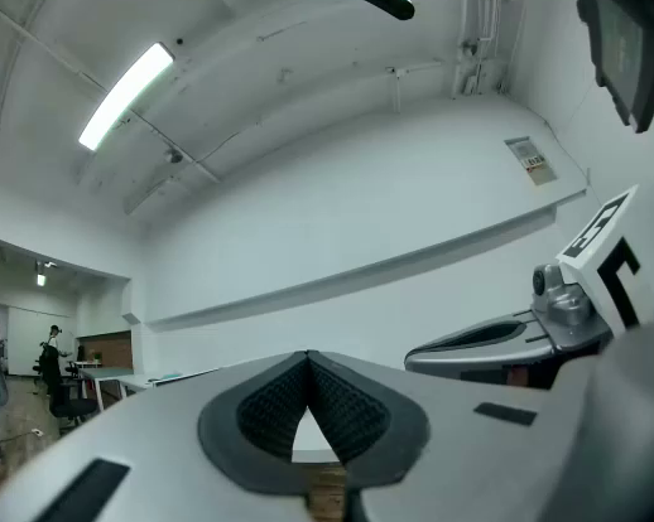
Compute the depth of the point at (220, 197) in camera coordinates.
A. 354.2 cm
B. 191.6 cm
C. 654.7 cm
B.
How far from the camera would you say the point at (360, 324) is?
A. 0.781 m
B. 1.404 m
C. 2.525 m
B.
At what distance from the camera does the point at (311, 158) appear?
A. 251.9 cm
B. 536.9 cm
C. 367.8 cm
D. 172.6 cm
D.
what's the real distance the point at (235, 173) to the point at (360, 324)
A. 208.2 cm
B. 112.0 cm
A.
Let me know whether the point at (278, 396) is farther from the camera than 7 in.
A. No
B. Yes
A.
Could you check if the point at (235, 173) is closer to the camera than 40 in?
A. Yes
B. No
B.
